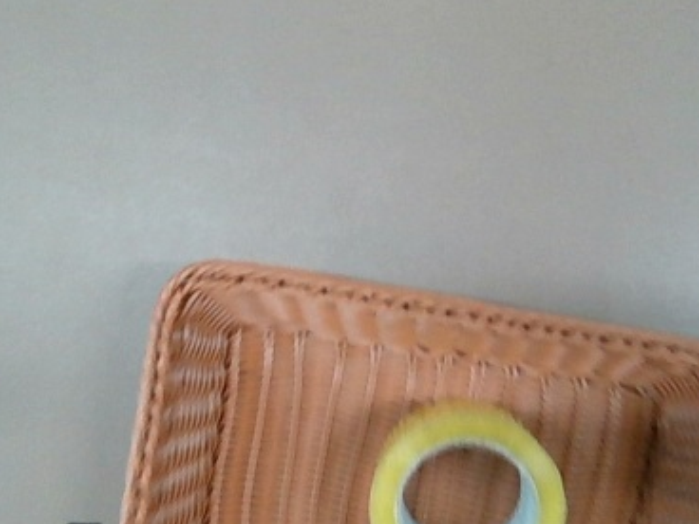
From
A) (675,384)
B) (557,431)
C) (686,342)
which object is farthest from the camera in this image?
(557,431)

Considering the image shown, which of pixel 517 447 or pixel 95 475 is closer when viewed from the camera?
pixel 517 447

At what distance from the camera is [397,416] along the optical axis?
1.540 feet

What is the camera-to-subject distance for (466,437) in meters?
0.42

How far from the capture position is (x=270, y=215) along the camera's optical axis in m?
0.48

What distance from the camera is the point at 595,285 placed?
1.539 feet

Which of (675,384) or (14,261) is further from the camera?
(14,261)

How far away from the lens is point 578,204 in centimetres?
47.1

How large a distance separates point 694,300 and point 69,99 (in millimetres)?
428

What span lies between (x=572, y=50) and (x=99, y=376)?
1.230 ft

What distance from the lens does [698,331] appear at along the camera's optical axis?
1.524 feet

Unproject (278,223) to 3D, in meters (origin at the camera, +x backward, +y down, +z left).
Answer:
(-0.482, -0.025, 0.046)

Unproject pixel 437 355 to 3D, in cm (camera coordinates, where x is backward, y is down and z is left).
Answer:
(-46.5, 6.0, -5.6)

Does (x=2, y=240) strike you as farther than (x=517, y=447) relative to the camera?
Yes

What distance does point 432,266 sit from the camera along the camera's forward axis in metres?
0.48

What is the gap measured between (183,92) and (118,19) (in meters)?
0.07

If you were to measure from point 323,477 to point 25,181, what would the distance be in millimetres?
277

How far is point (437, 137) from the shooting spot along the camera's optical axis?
478 millimetres

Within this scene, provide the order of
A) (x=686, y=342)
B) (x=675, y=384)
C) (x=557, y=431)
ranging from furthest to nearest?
(x=557, y=431)
(x=675, y=384)
(x=686, y=342)

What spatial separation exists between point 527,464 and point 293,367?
0.16 metres

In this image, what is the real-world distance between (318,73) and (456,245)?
14.4 cm

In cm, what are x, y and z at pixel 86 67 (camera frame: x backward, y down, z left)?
(-49.4, -12.8, 17.3)

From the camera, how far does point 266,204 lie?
483 millimetres
